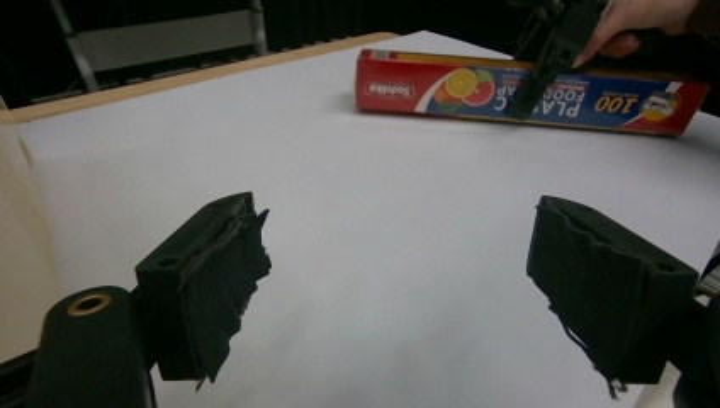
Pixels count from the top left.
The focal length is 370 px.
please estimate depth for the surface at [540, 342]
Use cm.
19.8 cm.
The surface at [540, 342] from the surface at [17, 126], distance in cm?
48.8 cm.
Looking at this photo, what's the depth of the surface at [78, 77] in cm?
148.5 cm.
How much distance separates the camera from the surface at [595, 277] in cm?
7.6 cm.
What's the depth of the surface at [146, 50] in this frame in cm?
148.0 cm.
